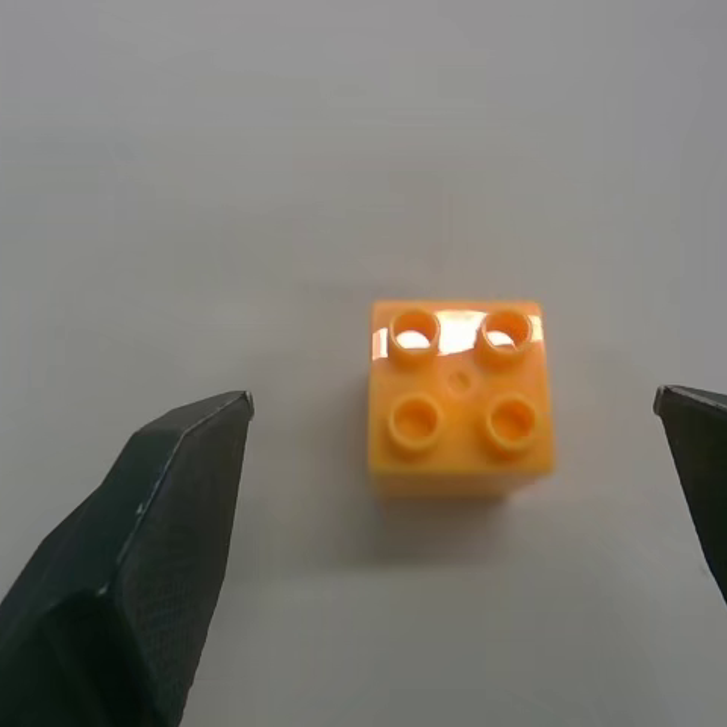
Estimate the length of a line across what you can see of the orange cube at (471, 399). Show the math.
Actual span ~ 3.1 cm
Endpoints: (370, 399), (549, 399)
Span in pixels = 549 - 370 = 179 px
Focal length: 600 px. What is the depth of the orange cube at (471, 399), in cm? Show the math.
Distance from the camera = focal length * actual span / span in pixels = 600 * 3.1 / 179 = 10.4 cm
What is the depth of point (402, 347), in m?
0.10
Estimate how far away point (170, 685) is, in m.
0.06
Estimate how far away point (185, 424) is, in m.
0.07
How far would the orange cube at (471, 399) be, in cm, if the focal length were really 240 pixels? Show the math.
Distance from the camera = focal length * actual span / span in pixels = 240 * 3.1 / 179 = 4.2 cm
